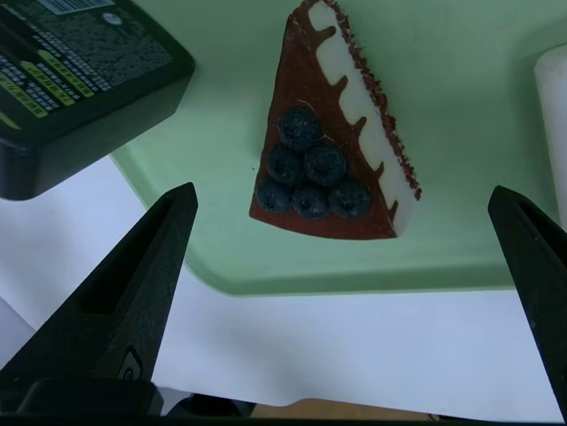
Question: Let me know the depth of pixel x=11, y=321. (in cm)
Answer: 56.5

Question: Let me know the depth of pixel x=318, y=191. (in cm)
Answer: 14.8

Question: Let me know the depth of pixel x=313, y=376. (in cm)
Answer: 32.6

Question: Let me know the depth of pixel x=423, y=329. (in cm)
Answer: 23.7

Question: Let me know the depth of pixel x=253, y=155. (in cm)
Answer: 21.6

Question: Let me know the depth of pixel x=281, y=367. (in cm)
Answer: 34.1

